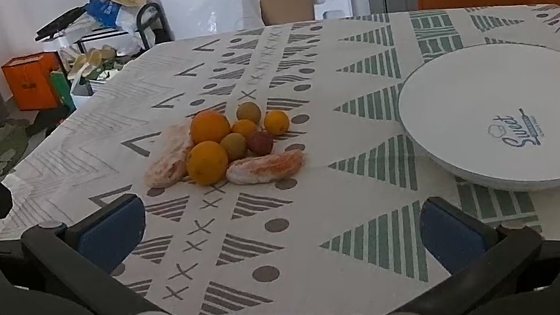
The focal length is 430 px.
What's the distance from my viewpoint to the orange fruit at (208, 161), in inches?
The orange fruit at (208, 161) sits about 14.5 inches away.
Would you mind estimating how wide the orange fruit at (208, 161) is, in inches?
1.5 inches wide.
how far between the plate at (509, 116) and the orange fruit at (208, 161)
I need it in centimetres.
Close to 27.5 centimetres.
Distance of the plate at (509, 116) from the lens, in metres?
The depth is 0.356 metres.
